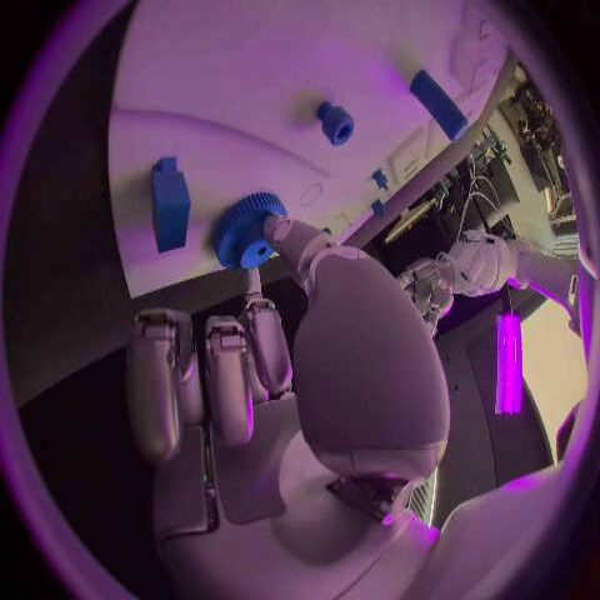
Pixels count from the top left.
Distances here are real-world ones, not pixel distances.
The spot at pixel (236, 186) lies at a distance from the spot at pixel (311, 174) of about 5.9 cm.
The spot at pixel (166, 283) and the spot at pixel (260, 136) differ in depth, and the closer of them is the spot at pixel (260, 136).
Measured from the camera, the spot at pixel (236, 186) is 8.4 cm away.
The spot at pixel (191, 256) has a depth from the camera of 11.0 cm.
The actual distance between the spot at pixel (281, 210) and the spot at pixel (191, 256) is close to 7.2 cm.
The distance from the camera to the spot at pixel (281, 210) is 11.4 cm.
